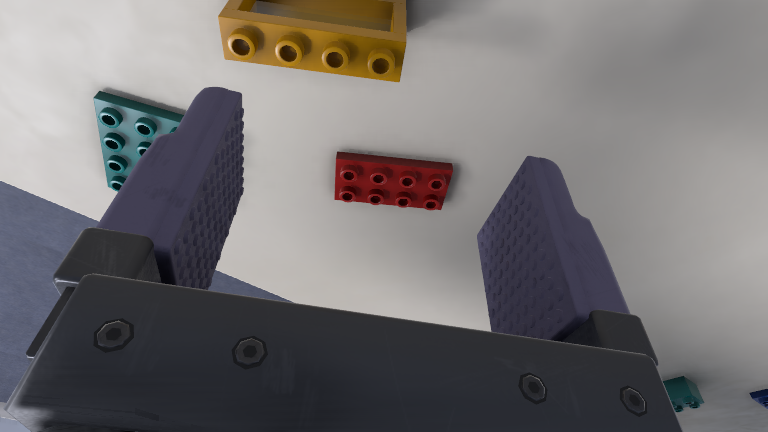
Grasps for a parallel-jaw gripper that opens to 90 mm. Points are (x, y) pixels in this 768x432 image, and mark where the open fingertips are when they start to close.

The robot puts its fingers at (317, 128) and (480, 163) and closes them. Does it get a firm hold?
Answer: No

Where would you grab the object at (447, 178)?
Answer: [[324, 165], [459, 184]]

